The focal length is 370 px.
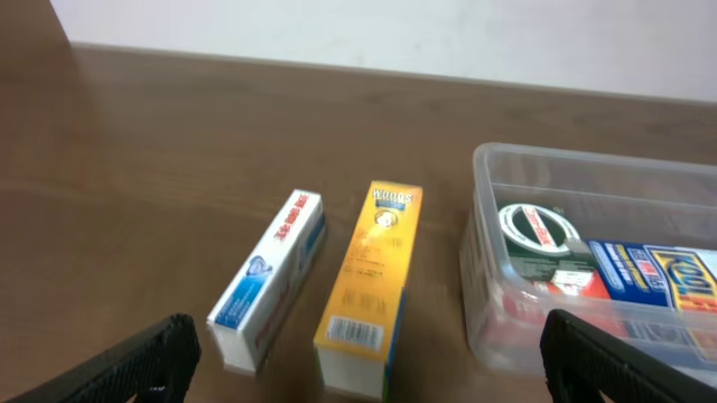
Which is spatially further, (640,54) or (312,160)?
(640,54)

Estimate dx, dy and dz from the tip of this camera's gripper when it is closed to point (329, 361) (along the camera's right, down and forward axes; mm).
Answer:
(-16, 54, 104)

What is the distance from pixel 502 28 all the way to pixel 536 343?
46.6 centimetres

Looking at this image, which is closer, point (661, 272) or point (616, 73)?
point (661, 272)

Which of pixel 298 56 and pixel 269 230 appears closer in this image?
pixel 269 230

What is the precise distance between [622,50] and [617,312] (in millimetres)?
515

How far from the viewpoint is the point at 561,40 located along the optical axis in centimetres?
51.9

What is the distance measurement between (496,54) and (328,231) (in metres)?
0.40

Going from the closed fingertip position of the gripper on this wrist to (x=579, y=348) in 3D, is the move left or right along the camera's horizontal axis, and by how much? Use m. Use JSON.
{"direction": "right", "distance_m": 0.045}

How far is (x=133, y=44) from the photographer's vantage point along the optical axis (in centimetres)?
59.9

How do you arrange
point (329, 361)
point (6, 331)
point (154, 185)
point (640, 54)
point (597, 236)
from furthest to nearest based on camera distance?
point (640, 54), point (154, 185), point (597, 236), point (6, 331), point (329, 361)

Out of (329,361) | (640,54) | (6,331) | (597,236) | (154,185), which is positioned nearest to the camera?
(329,361)

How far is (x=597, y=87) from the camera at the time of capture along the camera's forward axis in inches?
22.09

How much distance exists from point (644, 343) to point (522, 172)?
0.13 m

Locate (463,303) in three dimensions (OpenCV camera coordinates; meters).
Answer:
(0.078, 0.078, 0.279)

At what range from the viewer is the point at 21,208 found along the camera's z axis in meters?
0.33

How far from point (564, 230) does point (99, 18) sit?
28.38 inches

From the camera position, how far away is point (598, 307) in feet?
0.55

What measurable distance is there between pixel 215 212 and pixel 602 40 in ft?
1.85

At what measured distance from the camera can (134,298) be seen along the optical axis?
267mm

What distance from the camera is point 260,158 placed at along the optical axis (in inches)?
15.72

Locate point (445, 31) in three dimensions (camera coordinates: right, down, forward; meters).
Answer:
(0.122, -0.249, 0.529)

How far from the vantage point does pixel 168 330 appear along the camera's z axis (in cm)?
8.7

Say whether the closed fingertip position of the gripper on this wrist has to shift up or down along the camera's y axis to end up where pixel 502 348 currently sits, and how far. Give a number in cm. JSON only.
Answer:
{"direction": "down", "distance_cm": 5.6}

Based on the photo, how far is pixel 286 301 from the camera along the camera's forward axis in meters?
0.25

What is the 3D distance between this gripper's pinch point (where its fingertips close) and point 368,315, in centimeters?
11.1

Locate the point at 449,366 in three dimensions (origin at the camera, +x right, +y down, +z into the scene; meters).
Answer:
(0.059, 0.110, 0.242)
